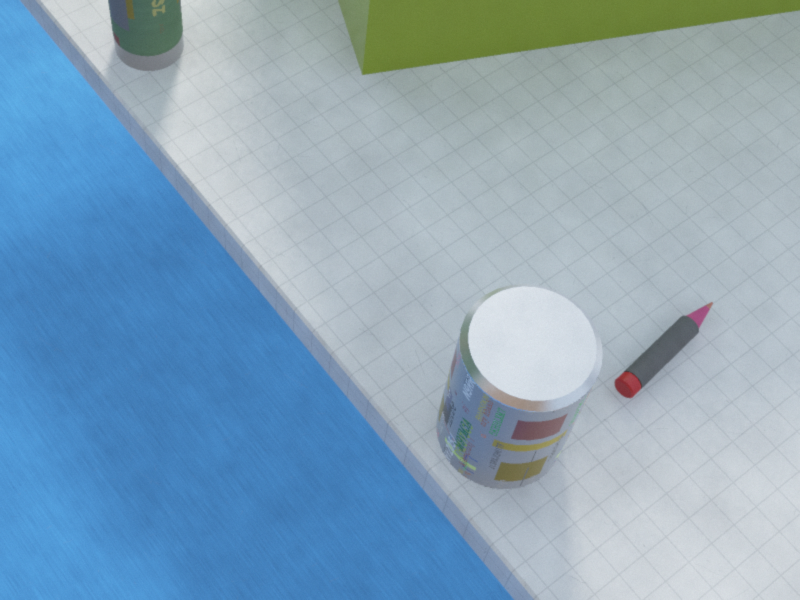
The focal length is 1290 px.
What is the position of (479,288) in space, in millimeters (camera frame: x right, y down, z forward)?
(49, -7, 798)

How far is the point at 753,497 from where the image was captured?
0.74 meters

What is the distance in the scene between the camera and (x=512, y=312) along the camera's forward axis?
66.3 cm

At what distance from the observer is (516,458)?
68.9cm

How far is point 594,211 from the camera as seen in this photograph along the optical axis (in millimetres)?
836

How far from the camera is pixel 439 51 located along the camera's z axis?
2.874 ft

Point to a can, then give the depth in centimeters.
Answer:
(516, 385), 64.1 centimeters

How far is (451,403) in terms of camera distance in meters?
0.69

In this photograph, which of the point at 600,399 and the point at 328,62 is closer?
the point at 600,399

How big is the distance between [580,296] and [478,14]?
203 mm

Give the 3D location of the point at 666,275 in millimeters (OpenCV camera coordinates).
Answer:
(169, -16, 816)

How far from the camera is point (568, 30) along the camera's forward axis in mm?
894

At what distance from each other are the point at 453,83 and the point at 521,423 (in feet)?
1.02

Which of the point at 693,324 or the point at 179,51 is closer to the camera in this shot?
the point at 693,324

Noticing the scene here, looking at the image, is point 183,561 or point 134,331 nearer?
point 183,561

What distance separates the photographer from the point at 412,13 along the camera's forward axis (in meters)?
0.84

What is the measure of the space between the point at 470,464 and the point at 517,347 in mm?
92

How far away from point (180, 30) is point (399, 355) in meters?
0.27
